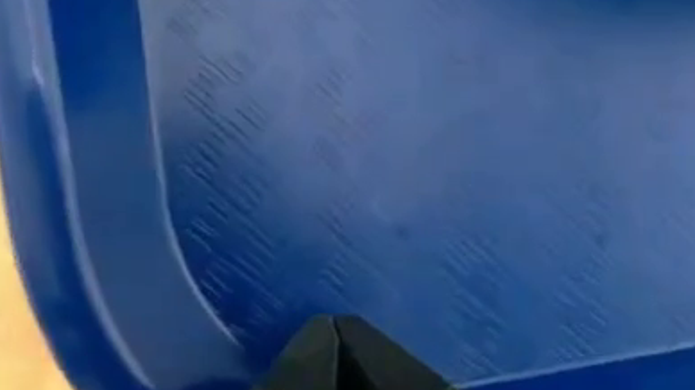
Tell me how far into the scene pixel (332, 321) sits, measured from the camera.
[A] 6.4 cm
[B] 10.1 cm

B

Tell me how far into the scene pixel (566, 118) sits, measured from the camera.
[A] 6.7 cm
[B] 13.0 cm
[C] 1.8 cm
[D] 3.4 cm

B

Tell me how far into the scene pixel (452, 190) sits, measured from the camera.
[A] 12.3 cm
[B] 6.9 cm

A

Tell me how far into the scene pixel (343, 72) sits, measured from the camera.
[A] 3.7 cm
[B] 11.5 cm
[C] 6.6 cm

B

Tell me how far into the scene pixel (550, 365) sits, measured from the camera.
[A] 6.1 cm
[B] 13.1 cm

B

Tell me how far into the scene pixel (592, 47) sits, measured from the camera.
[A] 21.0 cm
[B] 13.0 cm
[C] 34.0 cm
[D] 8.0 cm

B

